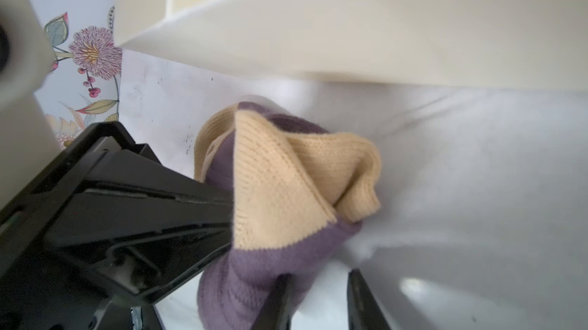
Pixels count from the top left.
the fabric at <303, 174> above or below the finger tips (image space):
above
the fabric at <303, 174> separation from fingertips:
0.047 m
